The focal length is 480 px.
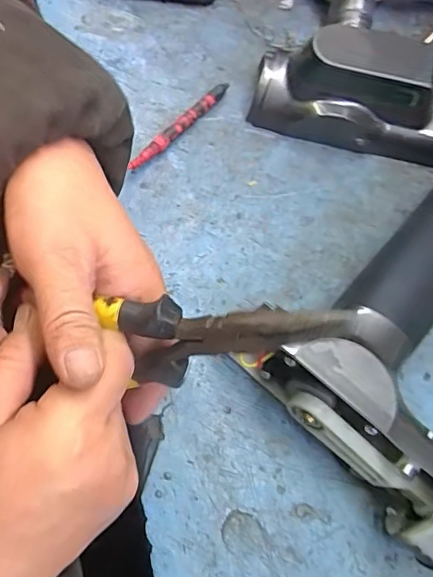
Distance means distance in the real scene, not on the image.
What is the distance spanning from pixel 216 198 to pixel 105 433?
0.217 m

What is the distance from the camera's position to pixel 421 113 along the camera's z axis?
1.260 ft

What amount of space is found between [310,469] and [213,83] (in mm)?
292

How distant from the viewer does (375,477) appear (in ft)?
0.943

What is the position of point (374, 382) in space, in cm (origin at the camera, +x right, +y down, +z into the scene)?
(7.5, 5.1, 27.5)

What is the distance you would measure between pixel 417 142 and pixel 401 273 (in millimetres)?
130

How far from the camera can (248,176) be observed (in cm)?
38.0

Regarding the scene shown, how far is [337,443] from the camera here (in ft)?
0.955

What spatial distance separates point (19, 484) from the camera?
0.567 ft

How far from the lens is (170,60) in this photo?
40.2 cm

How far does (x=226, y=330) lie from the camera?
0.718 feet

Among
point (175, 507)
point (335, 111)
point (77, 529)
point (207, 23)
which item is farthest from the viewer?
point (207, 23)

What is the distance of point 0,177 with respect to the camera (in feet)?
0.724

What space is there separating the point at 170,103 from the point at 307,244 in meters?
0.150

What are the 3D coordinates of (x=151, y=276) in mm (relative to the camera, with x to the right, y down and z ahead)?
(-35, -5, 236)

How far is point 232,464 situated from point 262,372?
0.061 metres

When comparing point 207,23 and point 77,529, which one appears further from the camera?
point 207,23

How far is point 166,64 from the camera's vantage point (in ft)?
1.314

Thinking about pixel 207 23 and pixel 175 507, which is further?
pixel 207 23

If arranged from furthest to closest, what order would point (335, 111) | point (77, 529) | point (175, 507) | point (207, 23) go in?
point (207, 23) > point (335, 111) > point (175, 507) > point (77, 529)

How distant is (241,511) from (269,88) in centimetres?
29.7

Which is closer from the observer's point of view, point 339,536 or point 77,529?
point 77,529

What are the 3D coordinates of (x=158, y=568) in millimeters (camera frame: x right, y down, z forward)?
(-37, 168, 272)
